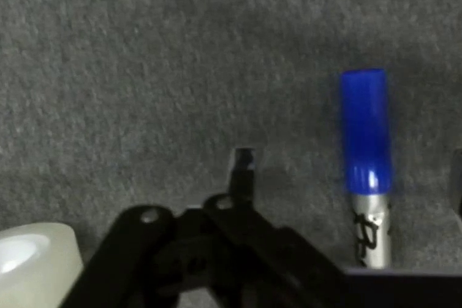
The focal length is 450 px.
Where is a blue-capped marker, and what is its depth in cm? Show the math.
Position in the image: (364, 83)
Opposite edges: (344, 170), (392, 167)
Size in pixels = sqrt((392 - 344)**2 + (170 - 167)**2) = 48 px
True size ~ 1.7 cm
Depth = focal length * true size / size in pixels = 450 * 1.7 / 48 = 15.9 cm
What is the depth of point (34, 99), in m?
0.171
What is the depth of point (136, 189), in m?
0.181
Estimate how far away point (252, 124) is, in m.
0.176
